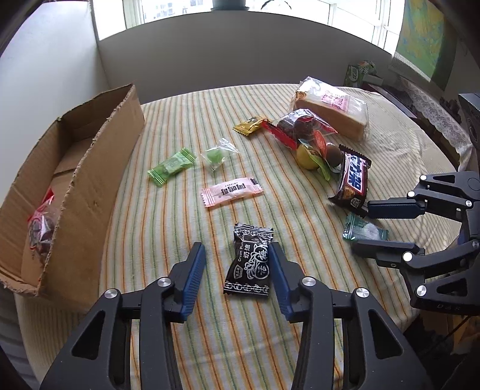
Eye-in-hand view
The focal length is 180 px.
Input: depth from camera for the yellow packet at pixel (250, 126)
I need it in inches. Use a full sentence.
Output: Looking through the camera, the yellow packet at pixel (250, 126) is about 8 in away.
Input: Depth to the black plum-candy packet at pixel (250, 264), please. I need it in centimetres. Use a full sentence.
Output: The depth of the black plum-candy packet at pixel (250, 264) is 11 cm.
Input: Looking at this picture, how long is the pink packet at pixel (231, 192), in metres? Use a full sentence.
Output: Measured end to end, the pink packet at pixel (231, 192) is approximately 0.05 m.
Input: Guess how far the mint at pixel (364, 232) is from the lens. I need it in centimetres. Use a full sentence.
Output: Along the camera's viewing axis, the mint at pixel (364, 232) is 13 cm out.
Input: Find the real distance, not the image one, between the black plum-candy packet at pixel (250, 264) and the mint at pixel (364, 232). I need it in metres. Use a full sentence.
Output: The 3D distance between the black plum-candy packet at pixel (250, 264) and the mint at pixel (364, 232) comes to 0.10 m.
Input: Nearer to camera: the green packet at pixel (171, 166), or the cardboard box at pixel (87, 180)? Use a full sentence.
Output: Between the green packet at pixel (171, 166) and the cardboard box at pixel (87, 180), the one that comes first in depth is the cardboard box.
